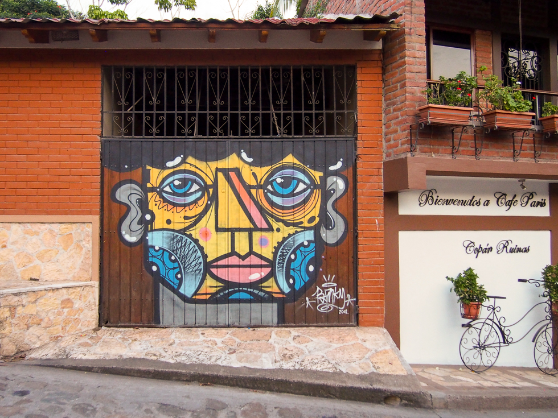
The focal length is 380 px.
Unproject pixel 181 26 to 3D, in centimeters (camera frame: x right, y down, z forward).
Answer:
(-121, -227, 476)

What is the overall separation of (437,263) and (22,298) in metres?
5.41

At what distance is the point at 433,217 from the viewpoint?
5.55 metres

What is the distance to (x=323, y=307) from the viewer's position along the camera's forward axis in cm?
526

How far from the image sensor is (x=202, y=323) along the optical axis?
519 cm

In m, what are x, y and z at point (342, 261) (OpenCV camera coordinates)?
(0.88, 0.72, 5.29)

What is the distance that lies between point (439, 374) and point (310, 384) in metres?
2.23

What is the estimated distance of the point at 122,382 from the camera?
405 cm

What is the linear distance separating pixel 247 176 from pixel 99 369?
2.91 metres

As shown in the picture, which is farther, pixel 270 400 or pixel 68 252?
pixel 68 252

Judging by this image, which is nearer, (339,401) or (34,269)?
(339,401)

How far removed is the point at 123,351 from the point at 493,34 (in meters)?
7.23

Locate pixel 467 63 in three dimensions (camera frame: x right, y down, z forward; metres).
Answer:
(3.05, -2.35, 6.20)

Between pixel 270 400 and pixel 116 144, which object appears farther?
pixel 116 144

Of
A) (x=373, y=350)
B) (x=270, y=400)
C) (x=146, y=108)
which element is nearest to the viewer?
(x=270, y=400)

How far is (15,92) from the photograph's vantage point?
5152 mm

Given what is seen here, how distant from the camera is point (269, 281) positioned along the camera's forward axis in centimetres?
523

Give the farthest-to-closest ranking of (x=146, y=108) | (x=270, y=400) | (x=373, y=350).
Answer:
(x=146, y=108), (x=373, y=350), (x=270, y=400)

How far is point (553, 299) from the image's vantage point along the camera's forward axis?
18.0 feet

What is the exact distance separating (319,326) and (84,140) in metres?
4.06

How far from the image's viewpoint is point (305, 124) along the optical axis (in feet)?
18.0

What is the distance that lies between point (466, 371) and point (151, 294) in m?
4.53

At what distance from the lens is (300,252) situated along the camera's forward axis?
526 centimetres
